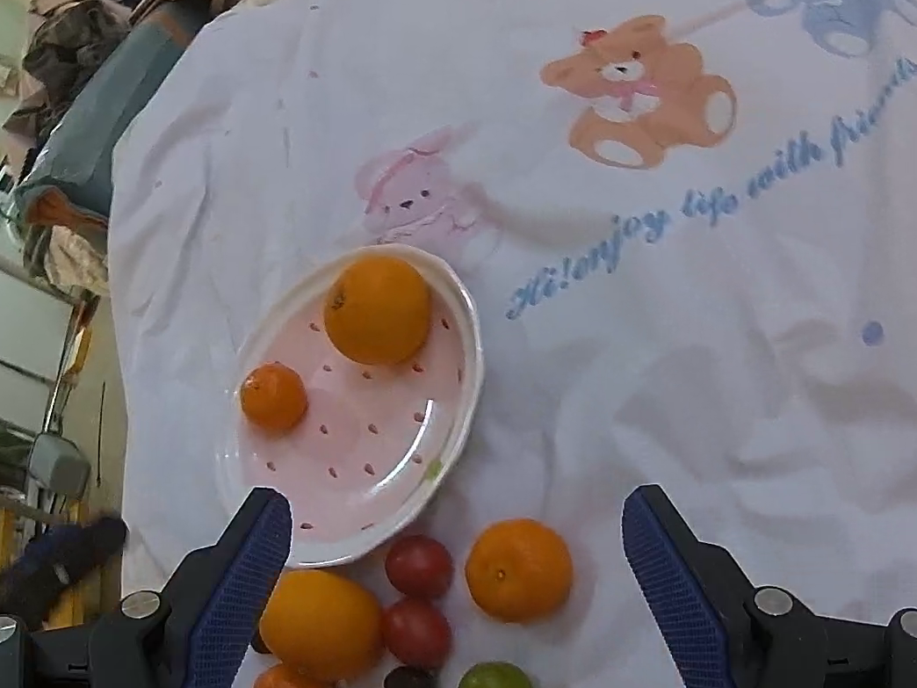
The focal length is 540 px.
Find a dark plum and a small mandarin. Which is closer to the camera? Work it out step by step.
Dark plum: at (410, 687), depth: about 21.4 cm
Small mandarin: at (274, 396), depth: about 32.0 cm
Compare the depths: 21.4 < 32.0
Answer: dark plum
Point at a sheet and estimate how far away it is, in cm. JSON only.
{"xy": [785, 296], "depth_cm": 20.3}
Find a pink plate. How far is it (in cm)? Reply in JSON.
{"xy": [380, 481], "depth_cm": 28.9}
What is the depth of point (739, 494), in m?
0.190
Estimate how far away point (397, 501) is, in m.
0.271
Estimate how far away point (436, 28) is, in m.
0.431
